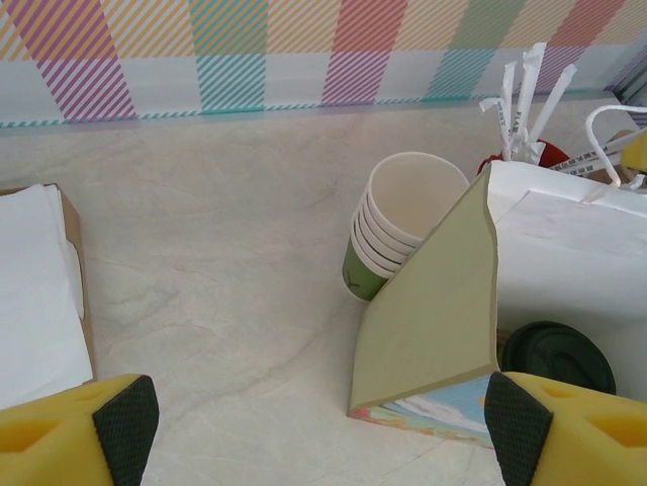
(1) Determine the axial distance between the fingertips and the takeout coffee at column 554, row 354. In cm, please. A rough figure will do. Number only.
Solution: 18
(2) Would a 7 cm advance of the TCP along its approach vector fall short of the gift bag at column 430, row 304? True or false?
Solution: True
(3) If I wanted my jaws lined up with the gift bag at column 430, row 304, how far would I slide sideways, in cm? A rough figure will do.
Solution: 7 to the right
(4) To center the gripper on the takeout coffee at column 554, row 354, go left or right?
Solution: right
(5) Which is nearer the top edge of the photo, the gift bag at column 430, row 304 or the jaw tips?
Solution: The gift bag at column 430, row 304
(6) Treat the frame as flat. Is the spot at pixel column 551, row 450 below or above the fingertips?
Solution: Below
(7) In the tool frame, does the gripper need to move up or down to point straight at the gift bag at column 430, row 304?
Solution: down
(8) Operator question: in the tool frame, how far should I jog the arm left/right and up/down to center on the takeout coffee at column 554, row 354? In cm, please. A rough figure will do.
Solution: 19 to the right and 15 down
